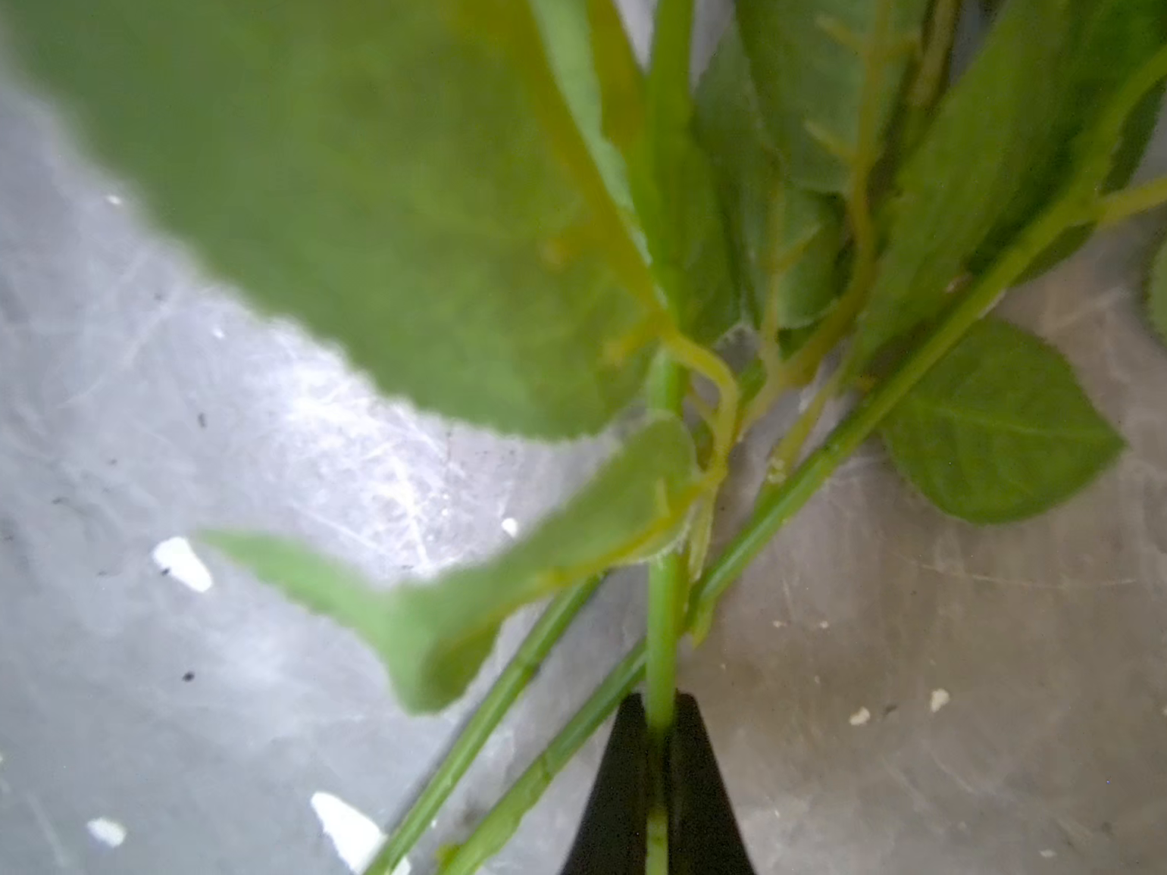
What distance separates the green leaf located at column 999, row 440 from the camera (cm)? 9.4 centimetres.
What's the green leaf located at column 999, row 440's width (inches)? 1.3 inches.
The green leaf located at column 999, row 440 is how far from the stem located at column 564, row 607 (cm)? 8.5 centimetres.
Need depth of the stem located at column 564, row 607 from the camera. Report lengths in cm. 9.6 centimetres.
